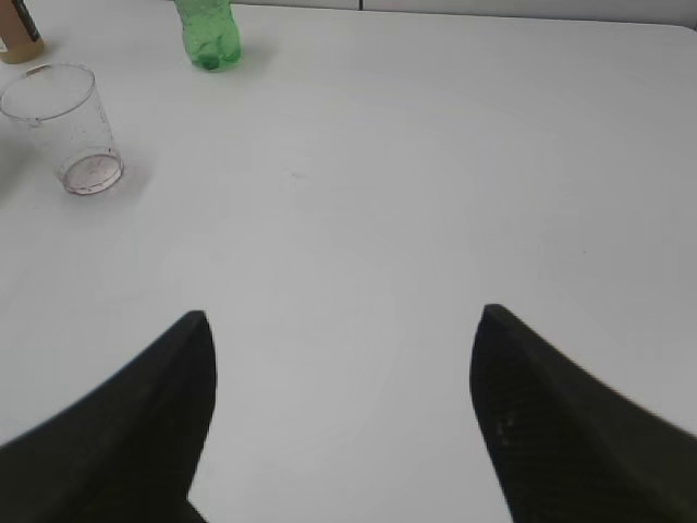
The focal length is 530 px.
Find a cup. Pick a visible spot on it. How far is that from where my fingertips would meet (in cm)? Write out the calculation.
Where the fingertips would meet: pixel (345, 353), depth ≈ 12.1 cm
Cup: pixel (65, 130), depth ≈ 41.5 cm
Forward = object depth - fingertip depth = 41.5 - 12.1 = 29.4 cm
Right of the fingertips ≈ -21.8 cm
Down from the fingertips ≈ -11.1 cm
Distance = √(forward² + right² + down²) = √(29.4² + (-21.8)² + (-11.1)²) = 38.2 cm
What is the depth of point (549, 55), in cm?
57.5
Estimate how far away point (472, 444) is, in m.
0.325
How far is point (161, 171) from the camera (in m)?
0.487
